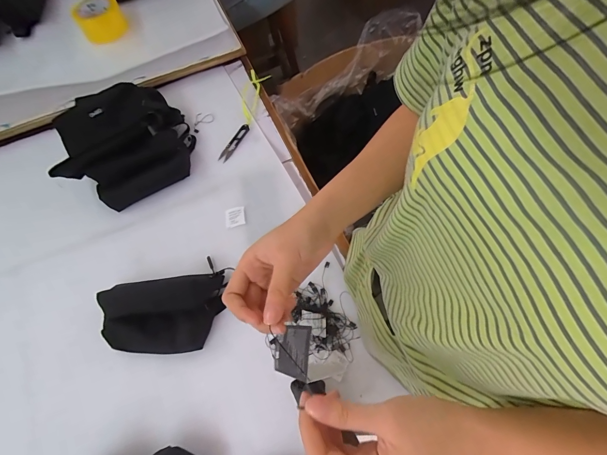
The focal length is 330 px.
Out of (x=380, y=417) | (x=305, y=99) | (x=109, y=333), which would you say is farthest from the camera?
(x=305, y=99)

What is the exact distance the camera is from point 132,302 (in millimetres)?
535

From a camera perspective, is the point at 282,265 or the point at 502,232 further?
the point at 282,265

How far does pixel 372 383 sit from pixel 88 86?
0.833 m

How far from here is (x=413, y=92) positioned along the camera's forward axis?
12.94 inches

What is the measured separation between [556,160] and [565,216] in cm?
3.0

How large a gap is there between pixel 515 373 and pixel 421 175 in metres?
0.148

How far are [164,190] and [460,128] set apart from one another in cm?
60.0

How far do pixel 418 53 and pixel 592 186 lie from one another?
0.693 feet

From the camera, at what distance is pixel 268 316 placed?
271mm

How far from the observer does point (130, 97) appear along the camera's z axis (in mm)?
644

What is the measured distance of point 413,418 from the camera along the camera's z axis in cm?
23.0

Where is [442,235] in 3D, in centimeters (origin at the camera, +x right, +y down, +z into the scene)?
(10.6, 0.6, 25.0)

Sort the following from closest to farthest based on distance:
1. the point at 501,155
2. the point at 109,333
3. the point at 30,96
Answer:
the point at 501,155 → the point at 109,333 → the point at 30,96

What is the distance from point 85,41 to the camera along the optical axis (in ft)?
2.674

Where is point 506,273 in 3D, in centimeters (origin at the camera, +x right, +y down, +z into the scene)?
(12.6, 2.9, 20.4)

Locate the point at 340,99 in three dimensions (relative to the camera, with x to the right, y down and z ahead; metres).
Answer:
(0.131, -0.456, 1.168)

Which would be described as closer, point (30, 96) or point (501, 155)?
point (501, 155)

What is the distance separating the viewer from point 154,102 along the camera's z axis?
2.195ft

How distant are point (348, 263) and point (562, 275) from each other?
363 mm

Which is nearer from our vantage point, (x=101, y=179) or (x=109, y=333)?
(x=109, y=333)

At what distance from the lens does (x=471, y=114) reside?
0.679 ft

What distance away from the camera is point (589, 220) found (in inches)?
6.42
